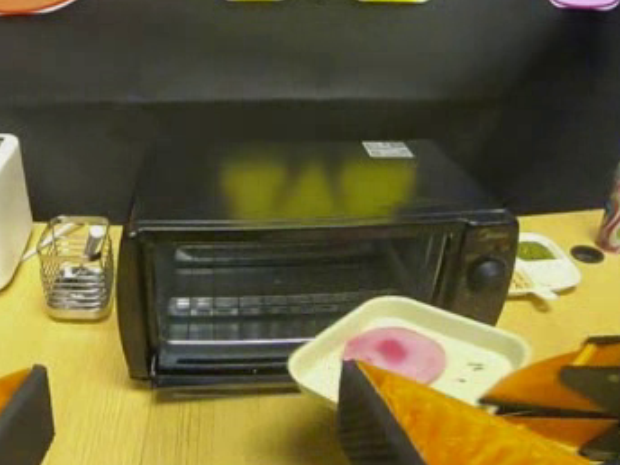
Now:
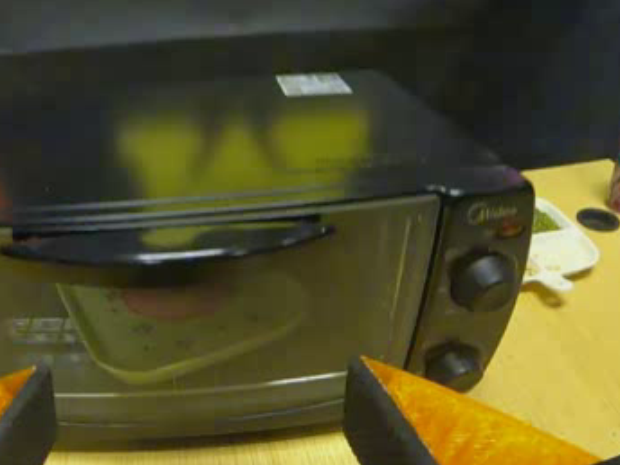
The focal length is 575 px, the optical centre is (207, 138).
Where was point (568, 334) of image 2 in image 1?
[552, 332]
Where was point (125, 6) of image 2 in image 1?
[239, 71]
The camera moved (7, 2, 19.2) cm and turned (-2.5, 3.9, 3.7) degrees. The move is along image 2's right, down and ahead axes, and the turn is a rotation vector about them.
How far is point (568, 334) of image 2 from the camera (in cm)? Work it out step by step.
Match in image 1: (552, 332)
Lens distortion: too large to triangulate
Estimated depth ≈ 33.3 cm
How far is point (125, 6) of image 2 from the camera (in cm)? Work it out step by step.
Match in image 1: (239, 71)
Lens distortion: too large to triangulate
Estimated depth ≈ 60.1 cm
